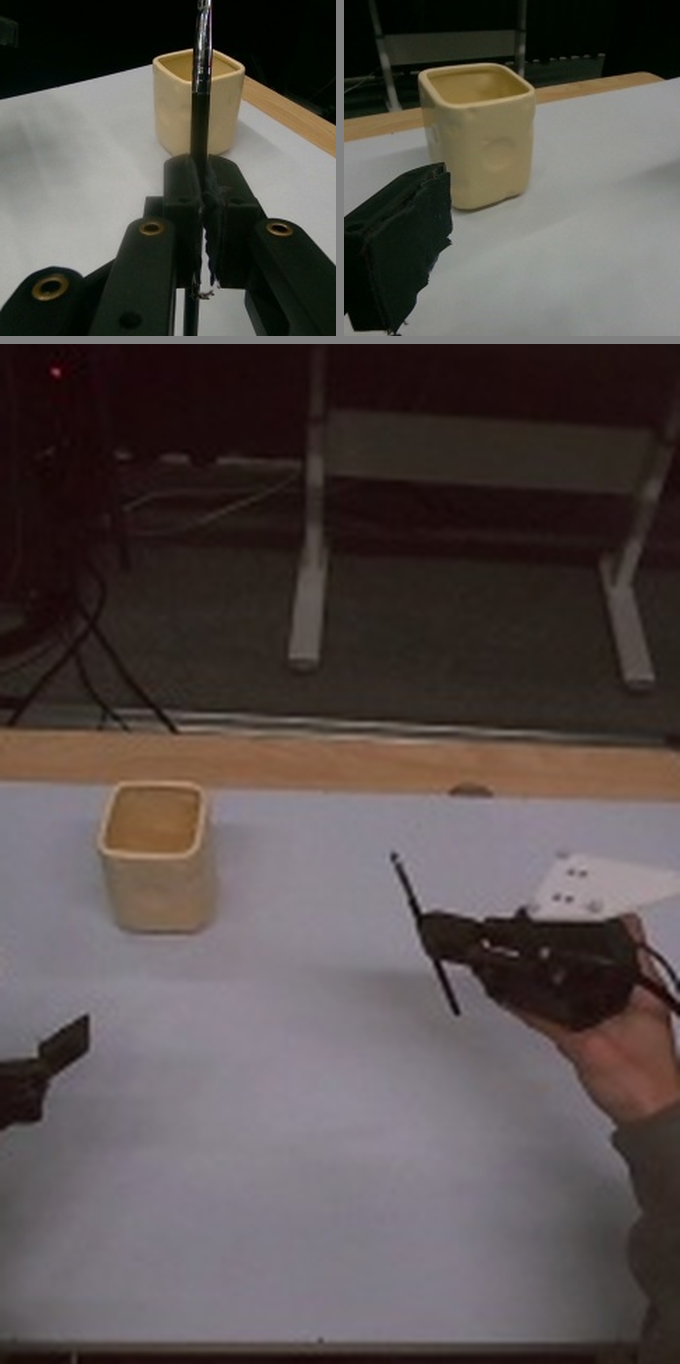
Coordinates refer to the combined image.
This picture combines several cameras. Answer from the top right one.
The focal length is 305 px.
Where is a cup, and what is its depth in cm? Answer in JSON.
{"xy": [479, 133], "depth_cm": 23.5}
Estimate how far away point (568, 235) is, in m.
0.277
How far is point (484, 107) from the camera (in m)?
0.225
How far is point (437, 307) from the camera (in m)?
0.211
